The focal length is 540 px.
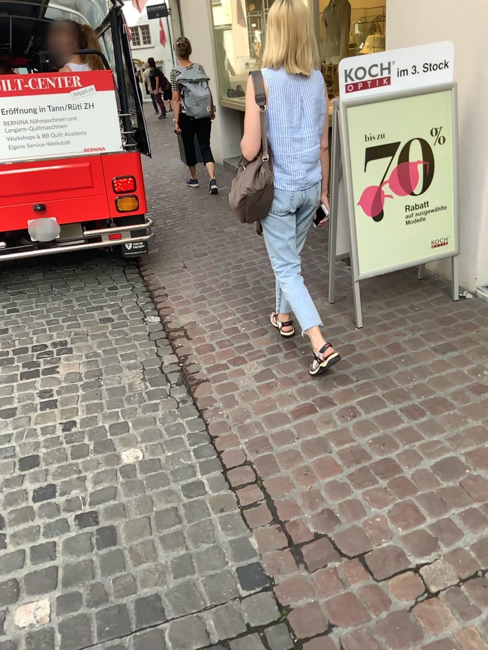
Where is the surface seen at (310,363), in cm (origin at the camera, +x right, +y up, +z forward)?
(33, -22, 264)

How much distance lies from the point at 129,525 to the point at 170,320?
1586 millimetres

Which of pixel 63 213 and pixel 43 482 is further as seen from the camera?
pixel 63 213

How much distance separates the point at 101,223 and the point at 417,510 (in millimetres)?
2847

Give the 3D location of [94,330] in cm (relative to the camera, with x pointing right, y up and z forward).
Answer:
(-89, -7, 323)

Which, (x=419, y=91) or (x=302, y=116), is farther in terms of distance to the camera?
(x=419, y=91)

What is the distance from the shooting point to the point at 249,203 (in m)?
2.32

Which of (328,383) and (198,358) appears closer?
(328,383)

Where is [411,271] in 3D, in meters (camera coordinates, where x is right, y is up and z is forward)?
(1.08, 0.30, 3.44)

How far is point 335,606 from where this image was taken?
1.56 metres

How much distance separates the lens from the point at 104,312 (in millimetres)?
3453

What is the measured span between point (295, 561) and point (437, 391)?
3.39ft

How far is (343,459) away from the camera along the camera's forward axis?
2.07 m

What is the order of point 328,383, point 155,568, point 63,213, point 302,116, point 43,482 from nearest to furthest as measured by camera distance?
point 155,568
point 43,482
point 302,116
point 328,383
point 63,213

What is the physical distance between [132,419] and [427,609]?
4.65ft

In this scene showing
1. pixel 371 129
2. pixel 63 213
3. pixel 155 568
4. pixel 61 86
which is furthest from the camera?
pixel 63 213

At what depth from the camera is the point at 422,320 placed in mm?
2891

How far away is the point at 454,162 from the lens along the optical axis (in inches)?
116

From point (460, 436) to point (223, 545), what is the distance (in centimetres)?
99

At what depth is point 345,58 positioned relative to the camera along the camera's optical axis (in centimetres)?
262

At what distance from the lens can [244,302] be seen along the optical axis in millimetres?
3395

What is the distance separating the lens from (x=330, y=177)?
2.88 metres

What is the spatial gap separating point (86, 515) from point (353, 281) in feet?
5.72
